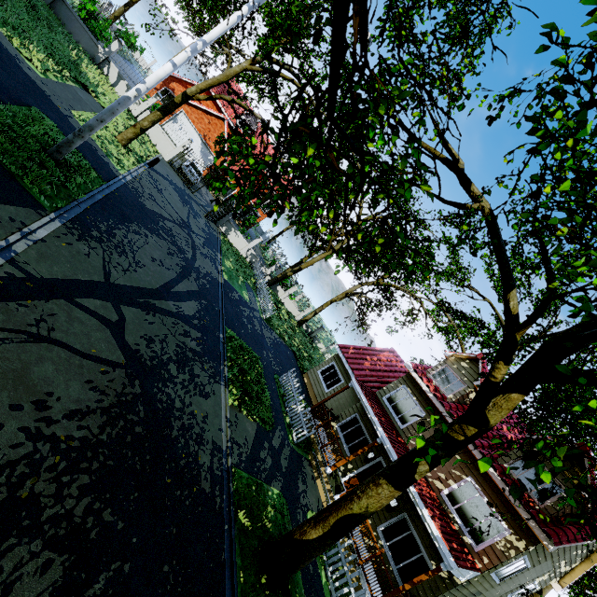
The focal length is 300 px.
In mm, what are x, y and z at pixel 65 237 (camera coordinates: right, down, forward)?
(-5966, -1566, 7652)

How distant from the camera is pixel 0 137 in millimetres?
7328

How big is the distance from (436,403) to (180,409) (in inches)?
462

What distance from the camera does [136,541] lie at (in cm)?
489

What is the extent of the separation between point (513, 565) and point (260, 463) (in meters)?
10.0

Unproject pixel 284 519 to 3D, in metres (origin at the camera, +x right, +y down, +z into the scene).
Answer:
(-0.43, 6.56, 8.88)

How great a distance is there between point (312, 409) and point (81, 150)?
1524 cm

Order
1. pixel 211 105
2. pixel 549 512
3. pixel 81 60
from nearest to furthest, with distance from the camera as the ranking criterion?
pixel 549 512, pixel 81 60, pixel 211 105

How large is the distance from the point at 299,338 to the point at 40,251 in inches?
927

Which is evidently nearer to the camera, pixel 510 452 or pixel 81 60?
pixel 510 452

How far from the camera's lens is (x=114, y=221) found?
10352 mm

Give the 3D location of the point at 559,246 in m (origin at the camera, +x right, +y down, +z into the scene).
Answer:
(3.13, -0.62, 3.59)

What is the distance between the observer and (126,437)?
19.1 ft

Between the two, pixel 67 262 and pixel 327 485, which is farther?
pixel 327 485

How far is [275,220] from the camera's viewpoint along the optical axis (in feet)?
17.3

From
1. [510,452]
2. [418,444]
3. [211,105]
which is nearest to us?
[418,444]

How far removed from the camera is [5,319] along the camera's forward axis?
5.06 metres

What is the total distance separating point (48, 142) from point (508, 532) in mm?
19978

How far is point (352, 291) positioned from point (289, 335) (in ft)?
30.6

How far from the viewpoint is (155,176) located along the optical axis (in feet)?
59.0

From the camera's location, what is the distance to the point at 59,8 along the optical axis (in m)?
18.0

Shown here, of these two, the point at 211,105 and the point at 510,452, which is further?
the point at 211,105

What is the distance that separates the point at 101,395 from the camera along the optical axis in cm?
588
